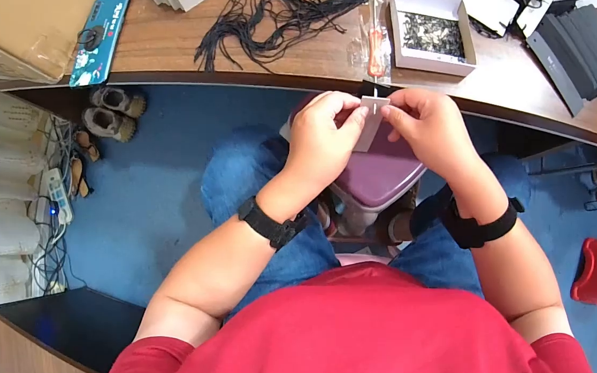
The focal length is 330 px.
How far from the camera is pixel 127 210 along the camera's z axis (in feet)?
3.731

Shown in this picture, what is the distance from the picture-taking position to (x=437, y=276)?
19.40 inches

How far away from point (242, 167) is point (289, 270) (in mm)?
170

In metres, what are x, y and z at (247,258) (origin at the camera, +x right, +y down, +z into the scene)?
(-0.053, 0.077, 0.344)

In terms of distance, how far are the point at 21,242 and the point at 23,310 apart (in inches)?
12.87

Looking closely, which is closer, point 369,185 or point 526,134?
point 369,185

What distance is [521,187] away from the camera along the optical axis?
3.444 ft

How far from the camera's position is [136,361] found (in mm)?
221

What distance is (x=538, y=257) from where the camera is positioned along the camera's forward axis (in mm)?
285

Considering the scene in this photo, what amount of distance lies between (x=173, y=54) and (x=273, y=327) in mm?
341

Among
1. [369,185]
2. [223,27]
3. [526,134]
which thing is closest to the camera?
[223,27]

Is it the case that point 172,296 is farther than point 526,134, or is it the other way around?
point 526,134

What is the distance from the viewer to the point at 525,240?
0.957 feet

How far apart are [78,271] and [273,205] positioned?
1205 millimetres

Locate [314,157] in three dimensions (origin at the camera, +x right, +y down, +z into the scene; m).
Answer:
(0.017, -0.029, 0.336)

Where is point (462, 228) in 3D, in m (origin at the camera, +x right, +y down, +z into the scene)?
(0.194, 0.050, 0.353)

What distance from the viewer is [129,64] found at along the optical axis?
1.243 ft

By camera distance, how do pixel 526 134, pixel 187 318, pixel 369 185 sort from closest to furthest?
1. pixel 187 318
2. pixel 369 185
3. pixel 526 134

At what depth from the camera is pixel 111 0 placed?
0.384m

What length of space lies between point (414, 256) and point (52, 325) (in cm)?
108.0

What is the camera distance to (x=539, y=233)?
41.70 inches

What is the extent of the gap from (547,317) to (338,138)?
31.2 centimetres
